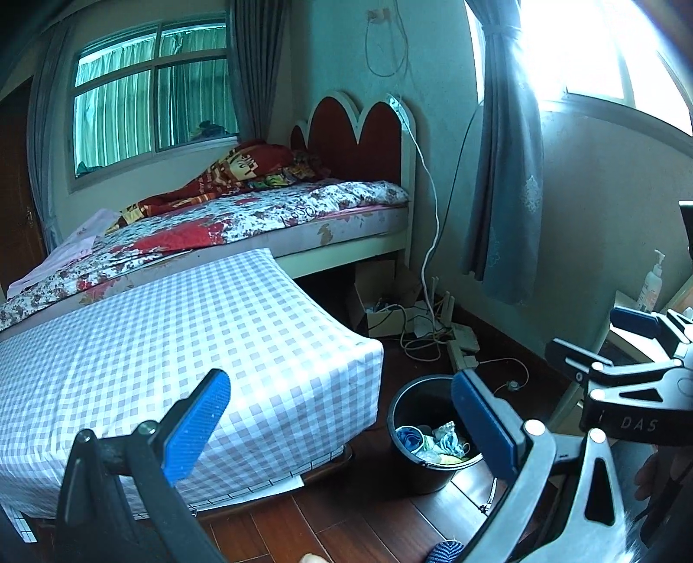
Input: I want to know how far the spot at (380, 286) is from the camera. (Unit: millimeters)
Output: Around 1245 mm
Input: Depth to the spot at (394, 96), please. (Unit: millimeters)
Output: Around 952 mm
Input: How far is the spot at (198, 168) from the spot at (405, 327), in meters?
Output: Around 1.93 m
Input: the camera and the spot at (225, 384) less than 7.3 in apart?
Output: Yes
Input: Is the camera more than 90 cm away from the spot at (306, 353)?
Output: No
